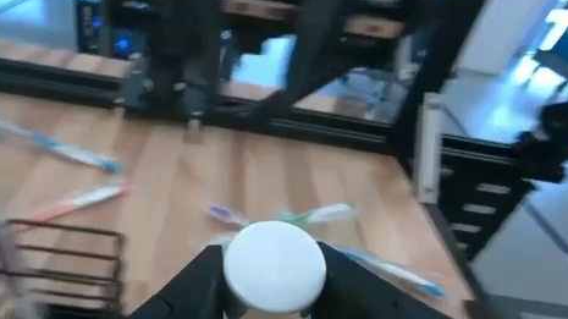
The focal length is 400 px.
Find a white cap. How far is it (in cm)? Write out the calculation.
Pixel: (274, 259)
Edge pixels: (224, 267), (325, 267)
Size in the image = 325 - 224 = 101 px
Real size: about 2.3 cm
Depth = focal length * real size / size in the image = 400 * 2.3 / 101 = 9.1 cm
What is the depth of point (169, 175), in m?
0.47
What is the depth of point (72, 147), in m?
0.48
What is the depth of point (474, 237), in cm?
68.3
